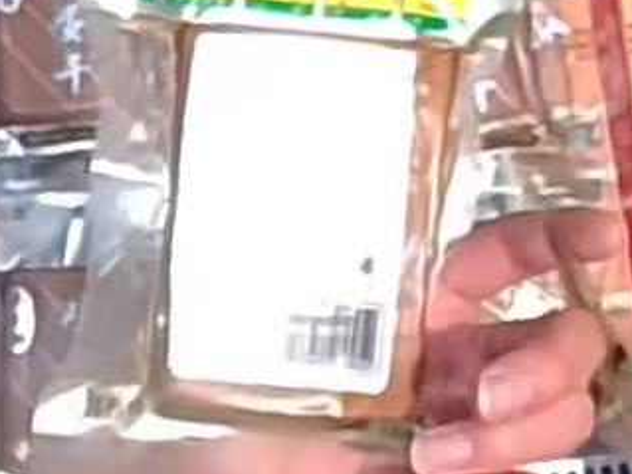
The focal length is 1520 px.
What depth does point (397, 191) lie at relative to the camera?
1.347ft

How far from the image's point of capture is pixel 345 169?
1.348 feet

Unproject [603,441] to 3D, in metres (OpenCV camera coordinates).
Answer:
(0.147, 0.105, 0.792)

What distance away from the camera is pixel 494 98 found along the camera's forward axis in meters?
0.801

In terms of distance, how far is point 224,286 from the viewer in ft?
1.339

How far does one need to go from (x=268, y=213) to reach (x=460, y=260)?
2.28 inches

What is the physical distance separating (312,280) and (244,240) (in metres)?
0.021

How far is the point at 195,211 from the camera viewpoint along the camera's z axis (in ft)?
1.338

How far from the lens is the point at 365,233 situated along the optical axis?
41.0cm

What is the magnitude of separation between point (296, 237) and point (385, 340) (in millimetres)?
37

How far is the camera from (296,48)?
412 millimetres

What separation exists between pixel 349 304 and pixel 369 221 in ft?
0.075

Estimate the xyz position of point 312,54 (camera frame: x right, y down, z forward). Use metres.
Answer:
(-0.001, -0.049, 0.412)

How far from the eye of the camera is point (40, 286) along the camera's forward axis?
75.9 centimetres

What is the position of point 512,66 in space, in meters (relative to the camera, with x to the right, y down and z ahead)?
(0.103, -0.090, 0.805)

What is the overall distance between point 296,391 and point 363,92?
3.24 inches

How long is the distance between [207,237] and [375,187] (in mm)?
47

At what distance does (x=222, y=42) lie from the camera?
0.409 metres
